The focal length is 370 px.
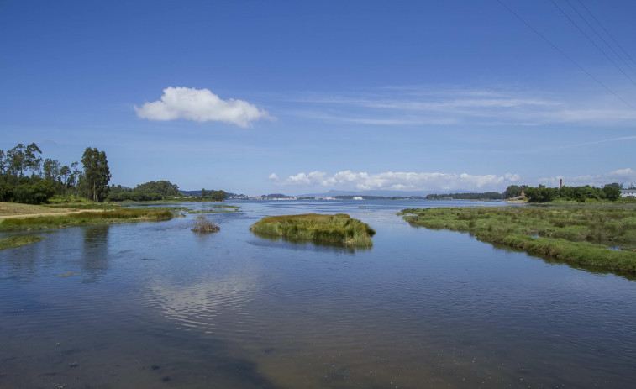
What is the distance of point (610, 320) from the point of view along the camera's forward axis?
45.6 feet

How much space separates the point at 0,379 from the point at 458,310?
14475 mm

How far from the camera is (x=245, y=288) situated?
1786 centimetres

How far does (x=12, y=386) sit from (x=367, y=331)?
951cm

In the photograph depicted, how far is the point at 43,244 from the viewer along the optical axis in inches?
1211

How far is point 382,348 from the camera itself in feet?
36.3

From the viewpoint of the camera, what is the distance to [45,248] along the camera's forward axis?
29.0 m

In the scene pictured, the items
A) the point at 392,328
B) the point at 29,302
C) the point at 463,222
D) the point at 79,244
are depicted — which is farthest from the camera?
the point at 463,222

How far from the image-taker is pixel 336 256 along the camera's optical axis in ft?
90.1

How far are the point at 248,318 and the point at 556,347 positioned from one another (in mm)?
10026

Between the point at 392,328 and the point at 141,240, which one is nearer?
the point at 392,328

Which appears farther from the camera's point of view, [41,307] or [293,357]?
[41,307]

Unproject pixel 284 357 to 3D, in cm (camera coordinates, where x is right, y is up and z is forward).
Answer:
(-93, -452, 1034)

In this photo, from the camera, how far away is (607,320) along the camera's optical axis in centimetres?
1388

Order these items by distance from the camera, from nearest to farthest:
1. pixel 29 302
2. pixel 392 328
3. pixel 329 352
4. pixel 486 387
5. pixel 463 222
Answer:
pixel 486 387 → pixel 329 352 → pixel 392 328 → pixel 29 302 → pixel 463 222

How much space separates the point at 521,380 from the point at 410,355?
2.76 m

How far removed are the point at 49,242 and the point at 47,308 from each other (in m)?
22.4

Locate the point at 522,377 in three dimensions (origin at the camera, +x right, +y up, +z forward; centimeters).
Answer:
(517, -462, 940)

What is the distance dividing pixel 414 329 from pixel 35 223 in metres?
50.1

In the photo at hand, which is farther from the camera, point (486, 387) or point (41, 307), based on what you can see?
point (41, 307)

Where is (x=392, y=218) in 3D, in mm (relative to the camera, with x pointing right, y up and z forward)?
(14222, -4634, 70875)

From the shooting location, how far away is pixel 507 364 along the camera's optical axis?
10.1 metres

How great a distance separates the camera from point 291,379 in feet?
29.9
